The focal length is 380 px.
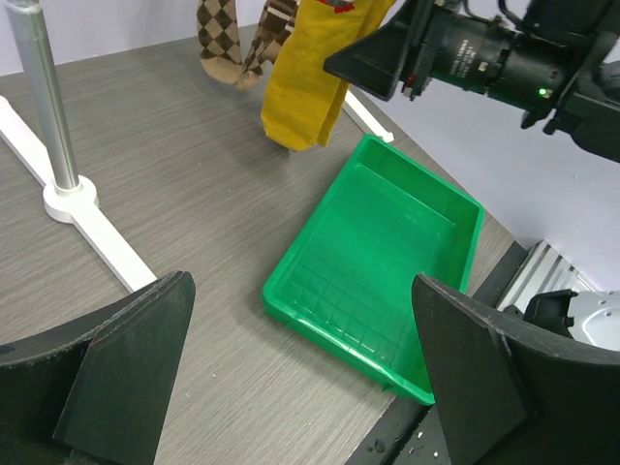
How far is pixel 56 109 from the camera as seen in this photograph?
0.35 metres

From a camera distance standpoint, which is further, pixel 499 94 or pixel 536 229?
pixel 536 229

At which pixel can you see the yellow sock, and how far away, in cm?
(315,73), 41.6 cm

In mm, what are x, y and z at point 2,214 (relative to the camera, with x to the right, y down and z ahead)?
(-366, -24, 445)

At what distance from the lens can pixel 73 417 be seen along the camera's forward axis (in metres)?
0.07

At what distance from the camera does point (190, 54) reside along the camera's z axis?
701 mm

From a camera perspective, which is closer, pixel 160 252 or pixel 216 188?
pixel 160 252

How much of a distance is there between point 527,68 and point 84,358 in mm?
366

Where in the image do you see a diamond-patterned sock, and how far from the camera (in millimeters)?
[224,40], 590 millimeters

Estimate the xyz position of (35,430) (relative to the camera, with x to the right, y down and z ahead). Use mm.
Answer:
(-47, 33, 64)

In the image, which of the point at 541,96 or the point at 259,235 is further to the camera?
the point at 259,235

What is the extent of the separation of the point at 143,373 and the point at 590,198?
79.6 cm

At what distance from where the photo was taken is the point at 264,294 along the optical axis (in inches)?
17.30

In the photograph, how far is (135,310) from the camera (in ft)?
0.33

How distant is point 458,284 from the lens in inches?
21.65

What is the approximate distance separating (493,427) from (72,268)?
1.570 feet

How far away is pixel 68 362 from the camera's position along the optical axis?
71 mm

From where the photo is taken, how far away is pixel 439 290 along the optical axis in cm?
12.1

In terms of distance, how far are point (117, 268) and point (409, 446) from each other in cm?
41.0
